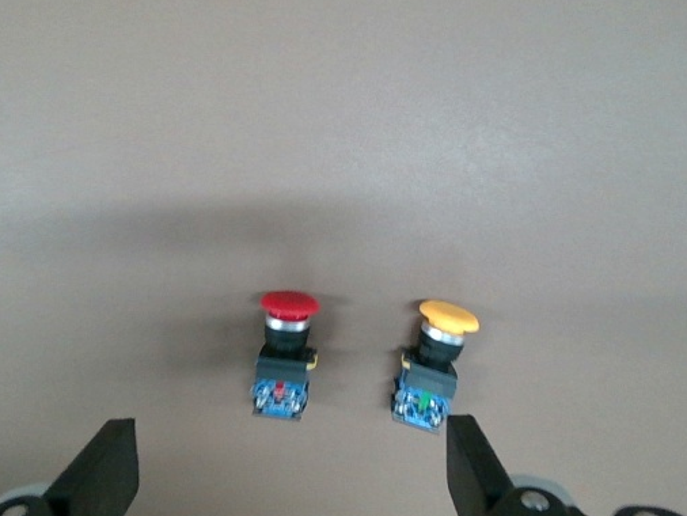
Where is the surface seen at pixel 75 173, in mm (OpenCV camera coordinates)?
(-182, -57, 346)

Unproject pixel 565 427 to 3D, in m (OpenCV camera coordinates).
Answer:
(0.152, 0.116, 0.370)

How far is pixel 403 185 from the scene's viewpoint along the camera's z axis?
1.135 ft

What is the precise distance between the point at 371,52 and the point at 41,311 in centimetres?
28.7

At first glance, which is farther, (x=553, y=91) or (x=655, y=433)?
(x=655, y=433)

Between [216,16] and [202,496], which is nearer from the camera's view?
[216,16]

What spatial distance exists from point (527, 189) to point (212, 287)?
220 mm

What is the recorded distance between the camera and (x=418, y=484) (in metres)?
0.38

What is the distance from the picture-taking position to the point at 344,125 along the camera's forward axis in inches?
13.40

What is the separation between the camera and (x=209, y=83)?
1.105 feet

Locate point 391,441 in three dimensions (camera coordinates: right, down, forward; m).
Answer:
(0.033, 0.128, 0.373)

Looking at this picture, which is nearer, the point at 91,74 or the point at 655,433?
the point at 91,74

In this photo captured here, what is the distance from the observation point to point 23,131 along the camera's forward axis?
0.34 meters

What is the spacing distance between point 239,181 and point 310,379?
14.4cm

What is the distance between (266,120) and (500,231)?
17.0 cm

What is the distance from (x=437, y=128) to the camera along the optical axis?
0.34 meters

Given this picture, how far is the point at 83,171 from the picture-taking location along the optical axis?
34.6cm

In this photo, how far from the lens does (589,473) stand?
14.75 inches

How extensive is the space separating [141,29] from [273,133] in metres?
0.11

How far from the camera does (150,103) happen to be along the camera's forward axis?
0.34 meters

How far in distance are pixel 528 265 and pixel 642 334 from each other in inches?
3.58
